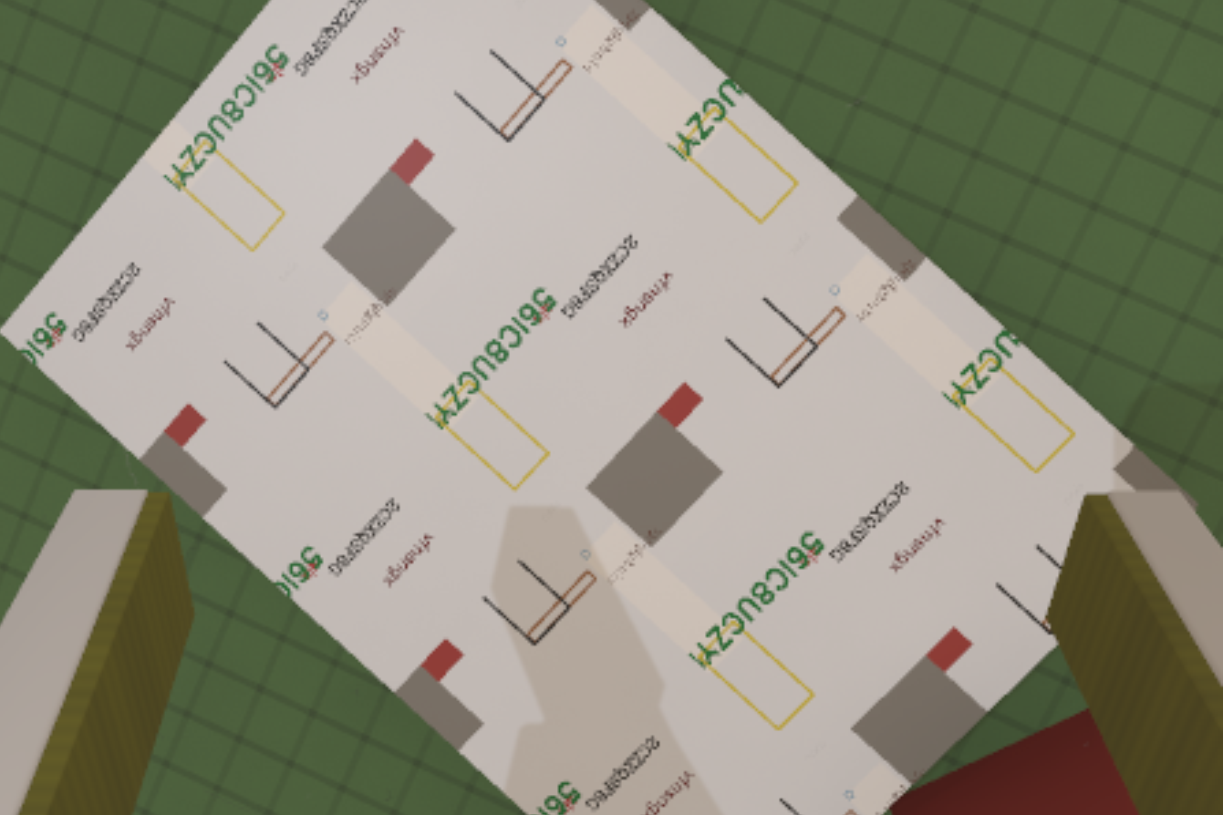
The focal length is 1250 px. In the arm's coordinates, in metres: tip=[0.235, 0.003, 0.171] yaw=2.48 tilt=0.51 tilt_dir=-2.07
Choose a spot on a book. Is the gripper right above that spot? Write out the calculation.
Book: at (578, 400)
Where the gripper would land: (633, 426)
Error right in the picture ≈ -0.011 m
Error up in the picture ≈ 0.005 m
Picture right, in the arm's axes = (cos(yaw), sin(yaw)) = (cos(2.48), sin(2.48)) = (-0.789, 0.614)
Picture up, in the arm's axes = (-sin(yaw), cos(yaw)) = (-0.614, -0.789)
Move = error right × picture right + error up × picture up = -0.011 × (-0.789, 0.614) + 0.005 × (-0.614, -0.789) = (0.006, -0.011) m
Target = tip + move = (0.235, 0.003) + (0.006, -0.011) = (0.241, -0.008) m
Distance to move = √(0.006² + (-0.011)²) = 0.013 m
Lined up (within 0.02 m)? 0.013 < 0.02, so yes
